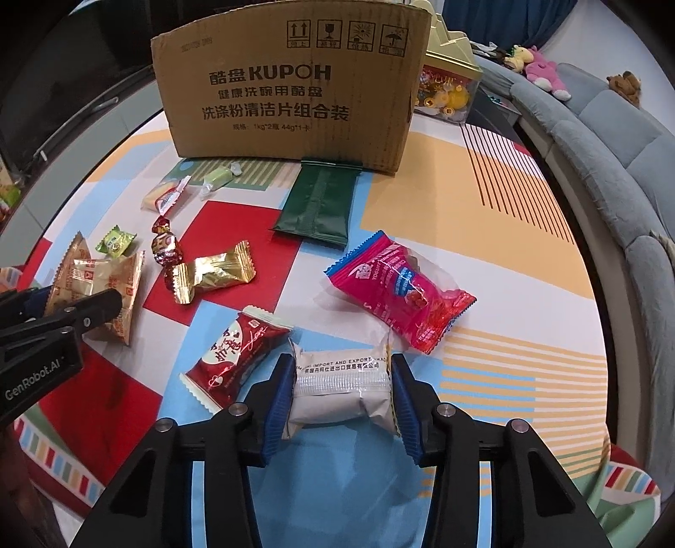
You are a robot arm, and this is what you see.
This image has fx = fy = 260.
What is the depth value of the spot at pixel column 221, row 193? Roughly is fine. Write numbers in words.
Twenty centimetres.

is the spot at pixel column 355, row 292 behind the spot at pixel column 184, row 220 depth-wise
No.

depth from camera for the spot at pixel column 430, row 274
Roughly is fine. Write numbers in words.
Thirteen centimetres.

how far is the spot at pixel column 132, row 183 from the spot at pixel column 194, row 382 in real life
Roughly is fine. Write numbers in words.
Twenty-six centimetres.

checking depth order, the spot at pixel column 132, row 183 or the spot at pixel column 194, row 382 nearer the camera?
The spot at pixel column 194, row 382.

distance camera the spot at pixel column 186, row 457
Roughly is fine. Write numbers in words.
Six centimetres.

